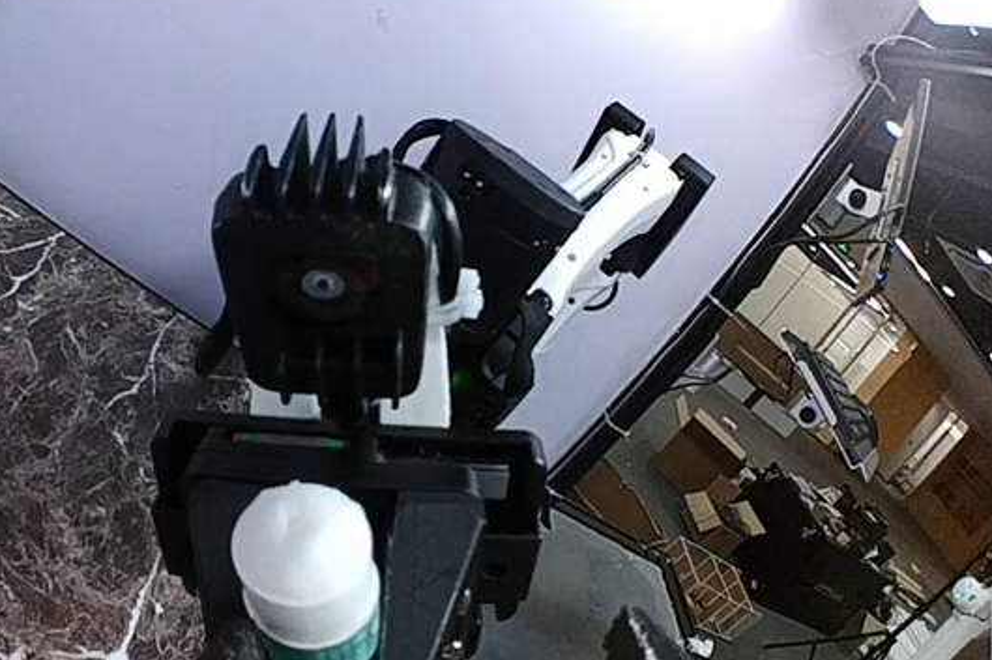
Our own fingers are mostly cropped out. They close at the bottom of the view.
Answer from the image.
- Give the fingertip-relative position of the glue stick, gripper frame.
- 20mm left; 18mm up; 1mm forward
